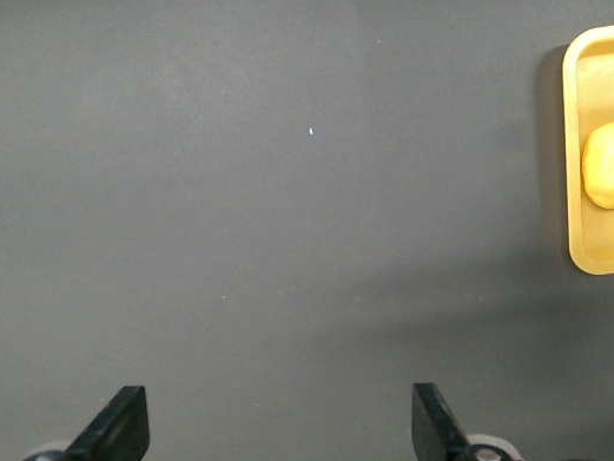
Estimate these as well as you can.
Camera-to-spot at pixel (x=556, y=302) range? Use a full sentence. The camera sees the spot at pixel (x=556, y=302) at a depth of 53.8 centimeters.
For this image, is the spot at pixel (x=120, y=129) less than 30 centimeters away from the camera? No.
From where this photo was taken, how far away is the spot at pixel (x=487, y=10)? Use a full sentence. In this image, the depth of the spot at pixel (x=487, y=10) is roughly 49.7 centimeters.
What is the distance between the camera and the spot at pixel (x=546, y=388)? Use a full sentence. The spot at pixel (x=546, y=388) is at a depth of 55.3 centimeters.
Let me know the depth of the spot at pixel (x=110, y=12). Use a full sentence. The camera is separated from the spot at pixel (x=110, y=12) by 50.6 centimeters.
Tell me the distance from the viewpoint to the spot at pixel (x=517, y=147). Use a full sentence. Along the camera's viewing axis, the spot at pixel (x=517, y=147) is 51.6 centimeters out.
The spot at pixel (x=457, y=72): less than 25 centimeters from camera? No.
